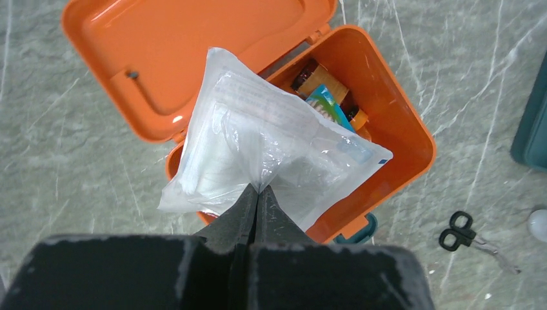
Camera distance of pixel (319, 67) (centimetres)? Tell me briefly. Close to 32.3 centimeters.
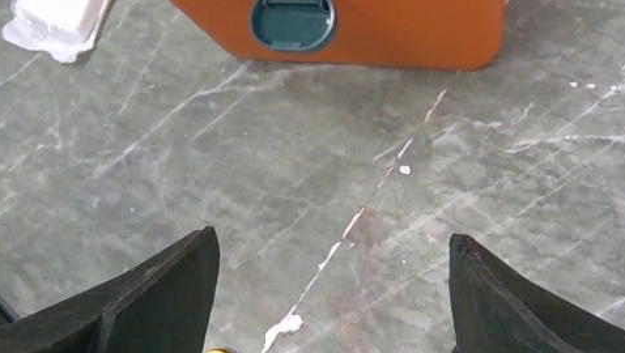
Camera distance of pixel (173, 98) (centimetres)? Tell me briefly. Close to 45.1 centimeters.
